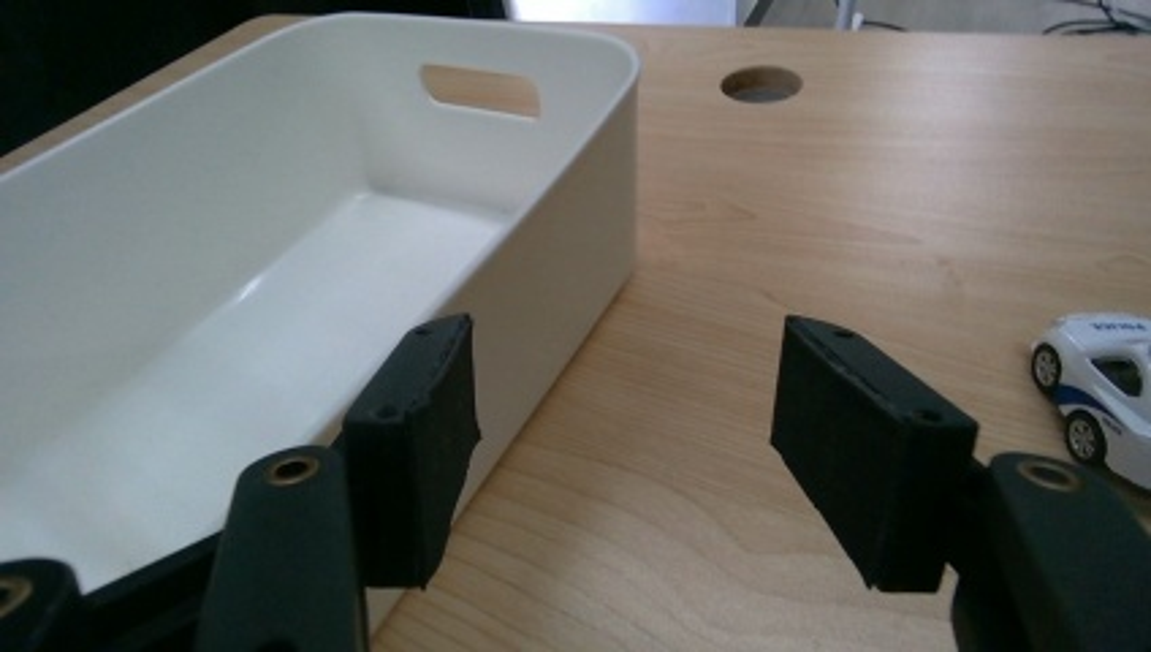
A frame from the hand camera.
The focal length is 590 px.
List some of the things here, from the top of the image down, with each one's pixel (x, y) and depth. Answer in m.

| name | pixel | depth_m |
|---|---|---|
| white plastic bin | [199, 283] | 0.279 |
| white toy car | [1095, 368] | 0.178 |

